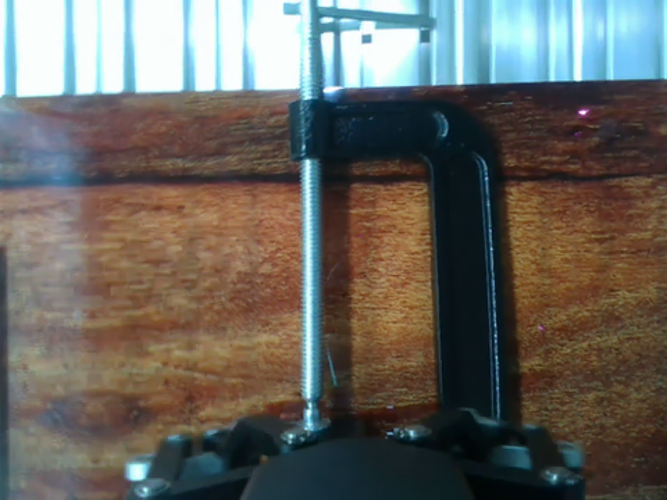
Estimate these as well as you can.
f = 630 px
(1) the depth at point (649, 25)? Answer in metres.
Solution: 0.415
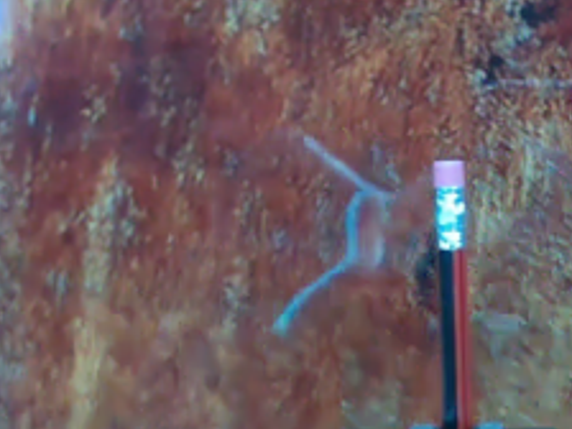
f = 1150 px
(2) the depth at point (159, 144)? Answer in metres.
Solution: 0.323
